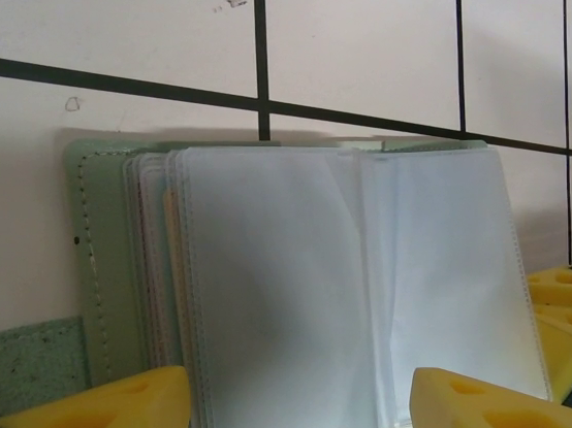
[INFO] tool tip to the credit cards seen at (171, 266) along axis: 0.6 in
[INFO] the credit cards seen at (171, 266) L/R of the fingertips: Left
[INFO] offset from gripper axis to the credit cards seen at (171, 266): Left 1.2 in and up 0.9 in
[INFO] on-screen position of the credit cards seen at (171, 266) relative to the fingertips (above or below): Above
